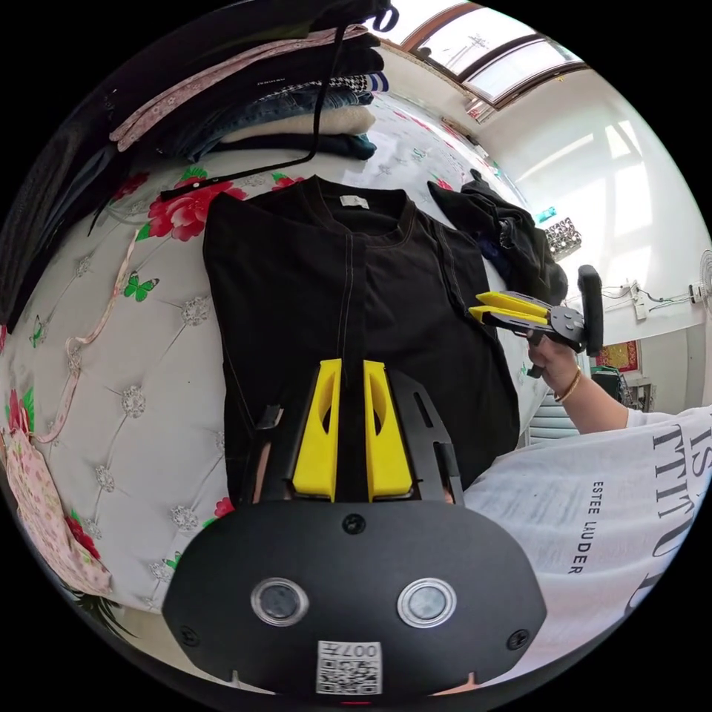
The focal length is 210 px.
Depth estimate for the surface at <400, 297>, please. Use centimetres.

32.8 centimetres

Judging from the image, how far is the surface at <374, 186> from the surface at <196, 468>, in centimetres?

60.2 centimetres

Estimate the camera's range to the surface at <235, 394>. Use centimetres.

20.3 centimetres

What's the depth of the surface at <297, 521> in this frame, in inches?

1.8 inches

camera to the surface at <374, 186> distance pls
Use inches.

14.7 inches

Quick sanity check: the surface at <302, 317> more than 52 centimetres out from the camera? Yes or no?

No

